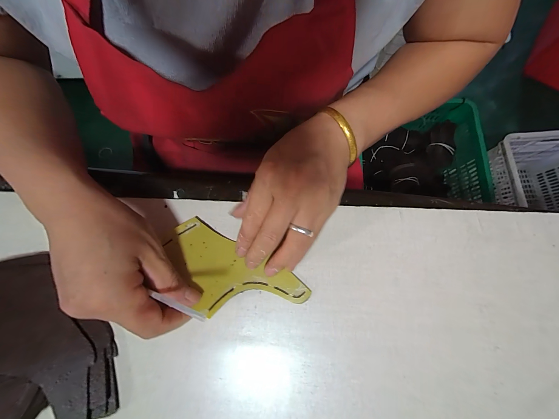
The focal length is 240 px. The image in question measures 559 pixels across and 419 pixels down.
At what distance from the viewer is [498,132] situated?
3.653 ft

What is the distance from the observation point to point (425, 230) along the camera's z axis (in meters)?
0.241

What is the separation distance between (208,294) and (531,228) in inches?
12.87

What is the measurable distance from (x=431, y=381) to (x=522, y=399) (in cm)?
7.9

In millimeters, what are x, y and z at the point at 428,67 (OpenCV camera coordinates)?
(145, -138, 231)

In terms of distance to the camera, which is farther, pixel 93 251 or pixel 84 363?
pixel 84 363

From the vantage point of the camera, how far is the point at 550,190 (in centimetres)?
102.5

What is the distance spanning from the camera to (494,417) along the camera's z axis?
20.5cm

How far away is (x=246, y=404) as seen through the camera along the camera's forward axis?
0.204 m

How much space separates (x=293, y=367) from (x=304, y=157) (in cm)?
18.2

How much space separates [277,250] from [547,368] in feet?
0.873

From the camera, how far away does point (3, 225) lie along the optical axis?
23.2cm

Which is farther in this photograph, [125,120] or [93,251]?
[125,120]

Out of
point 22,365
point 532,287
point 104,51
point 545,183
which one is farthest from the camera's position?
point 545,183

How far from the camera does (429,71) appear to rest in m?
0.233

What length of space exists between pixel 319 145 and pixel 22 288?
286 millimetres

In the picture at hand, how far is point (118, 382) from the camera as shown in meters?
0.204

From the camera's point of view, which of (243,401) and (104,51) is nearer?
(104,51)

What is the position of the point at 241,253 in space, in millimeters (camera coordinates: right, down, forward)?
(-35, 41, 223)

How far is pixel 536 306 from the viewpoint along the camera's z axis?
22.9 centimetres

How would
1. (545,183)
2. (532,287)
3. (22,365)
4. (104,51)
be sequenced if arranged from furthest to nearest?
(545,183) → (532,287) → (22,365) → (104,51)

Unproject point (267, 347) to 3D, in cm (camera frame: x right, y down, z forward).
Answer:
(-1.1, 12.4, 21.5)

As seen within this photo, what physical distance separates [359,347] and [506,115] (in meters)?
1.450
